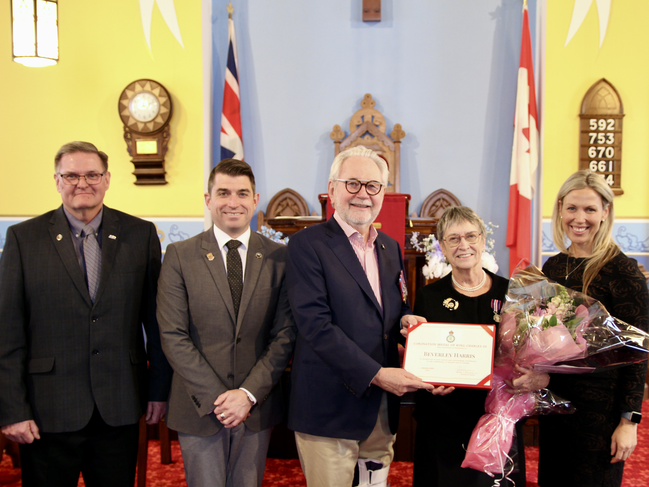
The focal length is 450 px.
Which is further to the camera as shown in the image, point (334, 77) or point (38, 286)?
point (334, 77)

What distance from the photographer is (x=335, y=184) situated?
1.66 m

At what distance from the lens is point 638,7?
13.7 ft

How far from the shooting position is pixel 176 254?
1685mm

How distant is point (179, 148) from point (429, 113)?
8.26 feet

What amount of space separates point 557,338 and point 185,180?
3.94 metres

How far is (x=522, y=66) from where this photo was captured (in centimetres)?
423

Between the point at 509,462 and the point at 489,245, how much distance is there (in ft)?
8.66

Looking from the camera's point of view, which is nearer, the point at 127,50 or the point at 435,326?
the point at 435,326

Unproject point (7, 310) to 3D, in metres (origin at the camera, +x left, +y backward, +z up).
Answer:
(1.13, -1.61, -0.24)

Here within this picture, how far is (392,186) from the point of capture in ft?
14.5

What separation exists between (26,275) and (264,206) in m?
3.03

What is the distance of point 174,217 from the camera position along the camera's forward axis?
4.59 metres

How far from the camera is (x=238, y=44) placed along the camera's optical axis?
456 centimetres

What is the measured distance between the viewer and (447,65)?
14.5 feet

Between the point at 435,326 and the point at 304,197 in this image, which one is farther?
the point at 304,197

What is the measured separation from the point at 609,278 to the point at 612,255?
0.31ft

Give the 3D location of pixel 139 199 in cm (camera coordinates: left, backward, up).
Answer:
(188, -461, 44)

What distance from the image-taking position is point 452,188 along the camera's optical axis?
177 inches

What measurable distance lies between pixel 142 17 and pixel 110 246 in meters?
3.71

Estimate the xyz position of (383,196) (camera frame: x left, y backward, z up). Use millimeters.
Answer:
(-267, -2032, 211)
